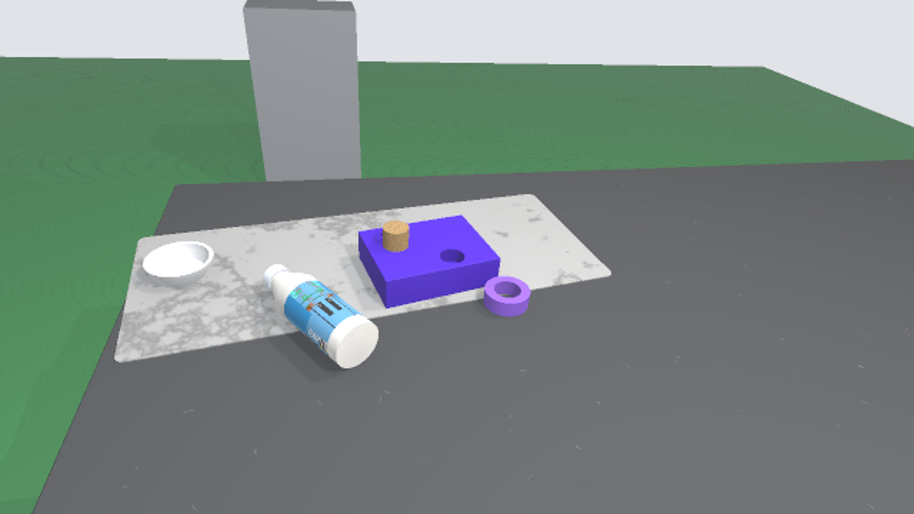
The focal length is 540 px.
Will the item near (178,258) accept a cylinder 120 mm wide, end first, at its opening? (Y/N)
N
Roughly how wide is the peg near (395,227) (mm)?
31 mm
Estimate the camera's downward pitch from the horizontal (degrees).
34°
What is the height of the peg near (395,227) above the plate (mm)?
25 mm
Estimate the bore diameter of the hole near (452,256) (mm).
30 mm
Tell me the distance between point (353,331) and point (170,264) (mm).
290 mm
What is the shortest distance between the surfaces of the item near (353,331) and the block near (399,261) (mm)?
51 mm
